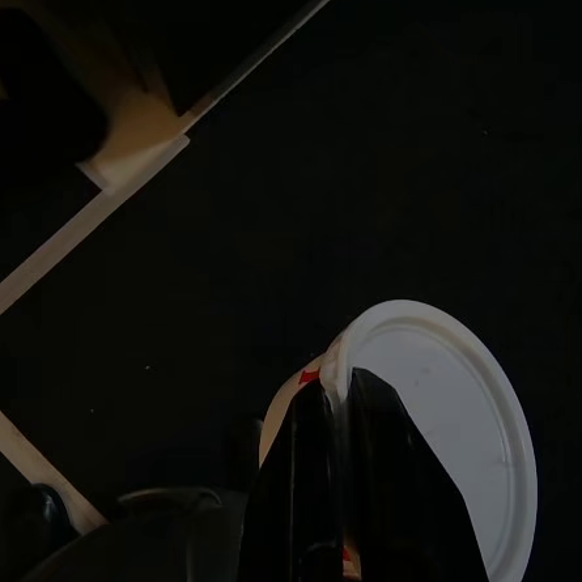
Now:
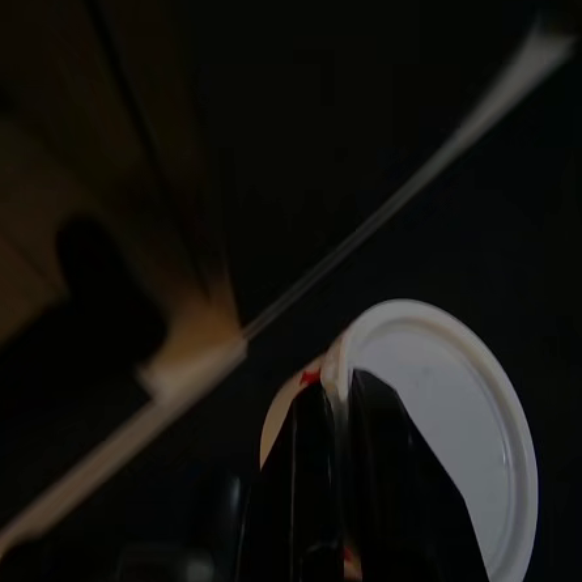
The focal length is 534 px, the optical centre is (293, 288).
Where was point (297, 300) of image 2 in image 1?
[236, 87]
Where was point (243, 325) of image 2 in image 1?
[180, 113]
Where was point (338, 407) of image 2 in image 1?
on the gripper
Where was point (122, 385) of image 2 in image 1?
[66, 176]
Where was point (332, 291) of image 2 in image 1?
[272, 77]
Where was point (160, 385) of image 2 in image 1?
[105, 176]
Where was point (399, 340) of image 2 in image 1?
moved
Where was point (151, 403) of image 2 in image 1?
[100, 194]
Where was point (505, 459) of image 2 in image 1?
moved
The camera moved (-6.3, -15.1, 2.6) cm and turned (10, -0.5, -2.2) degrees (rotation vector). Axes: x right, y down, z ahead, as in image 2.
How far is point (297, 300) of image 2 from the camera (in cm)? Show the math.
Same point in image 1: (236, 87)
Lens distortion: small
With the camera's turn undone = (236, 87) rotated by (-10, 0.5, 2.2) degrees = (249, 186)
Shift in y = 186 - 300 = -114 px
Pixels from centre = 186 - 288 = -102 px
Depth = (focal length × move down - pixels from centre × move ahead) / shift = (534 × (-15.1) - (-102) × 2.6) / (-114) = (-8063.4 - (-265.2)) / (-114) = -7798.2 / (-114) = 68.4 cm
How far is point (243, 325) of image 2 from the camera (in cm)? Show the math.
Same point in image 1: (180, 113)
Lens distortion: small
With the camera's turn undone = (180, 113) rotated by (-10, 0.5, 2.2) degrees = (194, 208)
Shift in y = 208 - 325 = -117 px
Pixels from centre = 208 - 288 = -80 px
Depth = (focal length × move down - pixels from centre × move ahead) / shift = (534 × (-15.1) - (-80) × 2.6) / (-117) = (-8063.4 - (-208)) / (-117) = -7855.4 / (-117) = 67.1 cm
